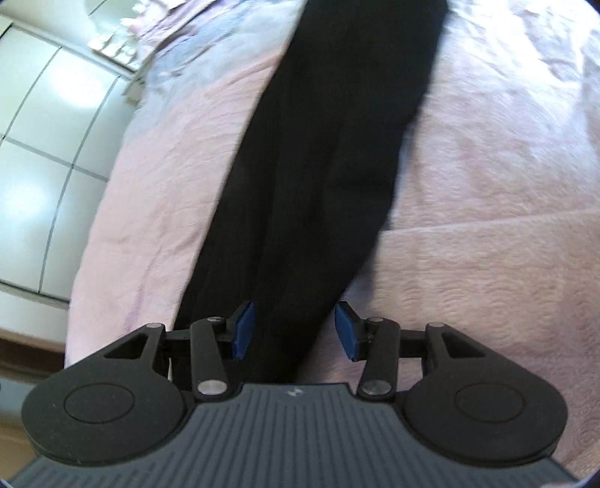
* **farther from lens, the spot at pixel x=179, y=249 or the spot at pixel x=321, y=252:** spot at pixel x=179, y=249
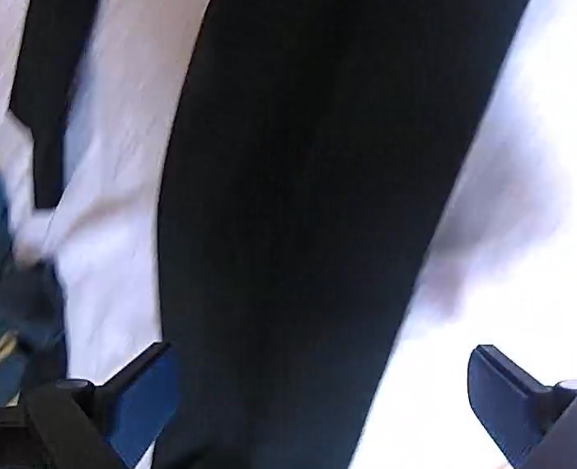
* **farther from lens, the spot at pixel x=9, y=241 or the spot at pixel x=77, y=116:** spot at pixel x=9, y=241
